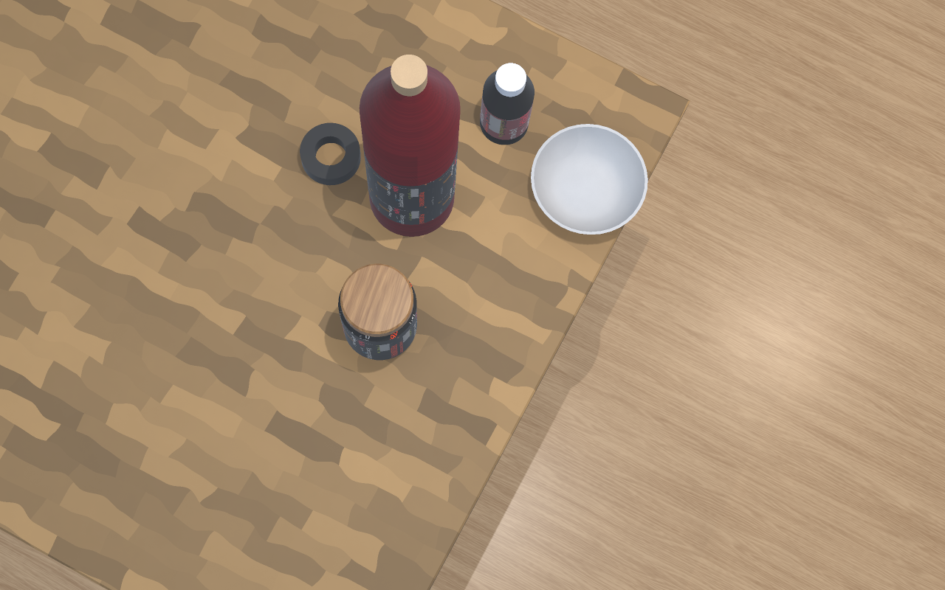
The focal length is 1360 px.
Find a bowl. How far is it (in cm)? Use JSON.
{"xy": [589, 179], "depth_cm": 142.0}
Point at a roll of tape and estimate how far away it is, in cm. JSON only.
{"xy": [326, 137], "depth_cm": 140.8}
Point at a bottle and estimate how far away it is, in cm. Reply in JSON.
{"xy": [506, 105], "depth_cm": 134.4}
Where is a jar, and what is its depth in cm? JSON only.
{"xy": [378, 311], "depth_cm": 126.8}
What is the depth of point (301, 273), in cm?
138.7
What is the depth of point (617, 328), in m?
2.17
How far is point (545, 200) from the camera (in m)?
1.40
